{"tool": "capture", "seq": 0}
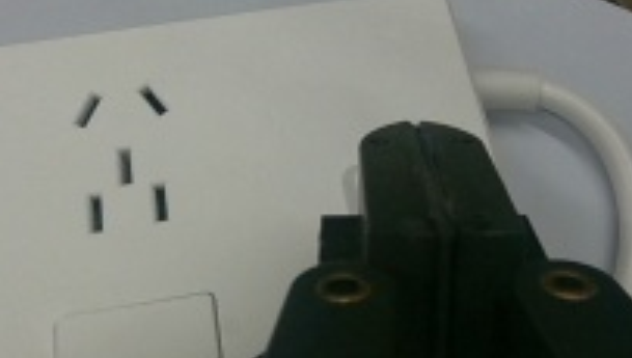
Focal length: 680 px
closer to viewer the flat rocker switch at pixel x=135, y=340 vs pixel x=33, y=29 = The flat rocker switch at pixel x=135, y=340
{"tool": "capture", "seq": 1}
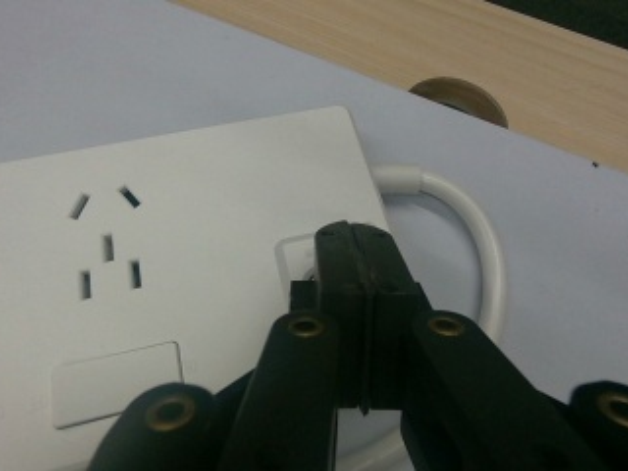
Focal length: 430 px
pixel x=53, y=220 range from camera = 11.8 cm
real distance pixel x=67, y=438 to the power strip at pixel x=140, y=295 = 3.6 cm
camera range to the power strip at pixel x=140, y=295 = 11.0 cm
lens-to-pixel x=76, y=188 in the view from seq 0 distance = 14.1 cm
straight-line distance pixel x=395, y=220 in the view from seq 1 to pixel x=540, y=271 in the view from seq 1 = 5.1 cm
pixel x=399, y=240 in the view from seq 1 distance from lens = 14.7 cm
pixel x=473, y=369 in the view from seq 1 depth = 6.2 cm
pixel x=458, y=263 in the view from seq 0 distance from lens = 7.7 cm
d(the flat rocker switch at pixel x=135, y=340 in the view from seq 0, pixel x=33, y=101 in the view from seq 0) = 5.8 cm
